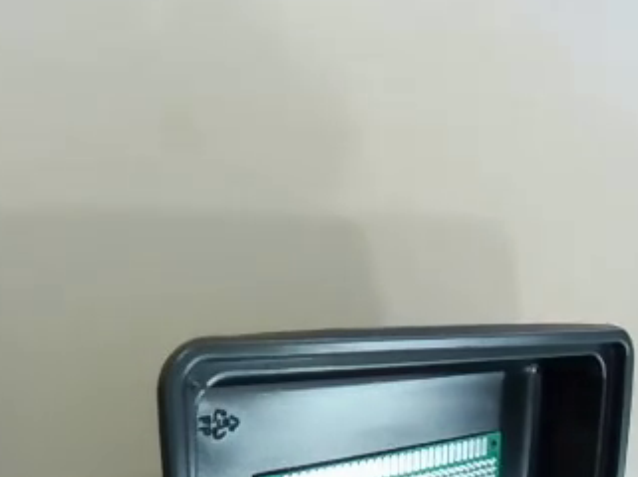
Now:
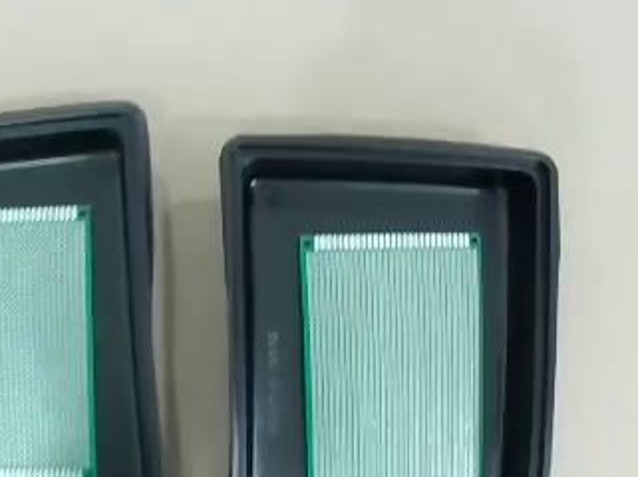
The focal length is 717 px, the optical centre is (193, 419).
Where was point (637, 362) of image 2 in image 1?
out of view
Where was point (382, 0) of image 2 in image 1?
[220, 80]
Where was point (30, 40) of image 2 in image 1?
out of view
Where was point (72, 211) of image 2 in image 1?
out of view
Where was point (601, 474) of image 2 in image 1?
out of view
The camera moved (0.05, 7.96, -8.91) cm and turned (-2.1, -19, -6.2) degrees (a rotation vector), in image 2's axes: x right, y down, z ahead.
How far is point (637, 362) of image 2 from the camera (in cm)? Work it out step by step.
Match in image 1: out of view, so can't triangulate
Depth ≈ 29.6 cm
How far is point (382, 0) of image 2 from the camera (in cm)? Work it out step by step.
Match in image 1: (220, 80)
Lens distortion: too large to triangulate
Depth ≈ 27.1 cm
